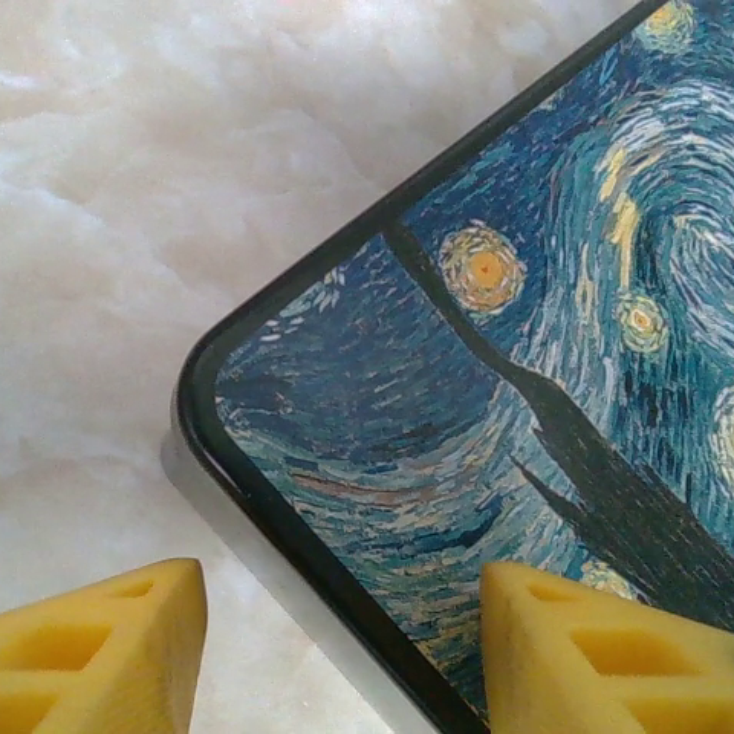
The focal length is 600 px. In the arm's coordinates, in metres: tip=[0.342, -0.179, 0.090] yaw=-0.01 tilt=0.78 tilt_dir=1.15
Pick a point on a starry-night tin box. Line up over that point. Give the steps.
Starry-night tin box: pixel (555, 360)
Spot straight below the gripper: (339, 591)
Error right in the image ≈ 0.042 m
Error up in the image ≈ 0.040 m
Image right, in the arm's axes = (cos(yaw), sin(yaw)) = (cos(-0.01), sin(-0.01)) = (1.000, -0.010)
Image up, in the arm's axes = (-sin(yaw), cos(yaw)) = (0.010, 1.000)
Move = error right × image right + error up × image up = 0.042 × (1.000, -0.010) + 0.040 × (0.010, 1.000) = (0.042, 0.040) m
Target = tip + move = (0.342, -0.179) + (0.042, 0.040) = (0.384, -0.139) m
Length of the move = √(0.042² + 0.040²) = 0.058 m
Lined up already (within 0.02 m)? 0.058 ≥ 0.02, so no
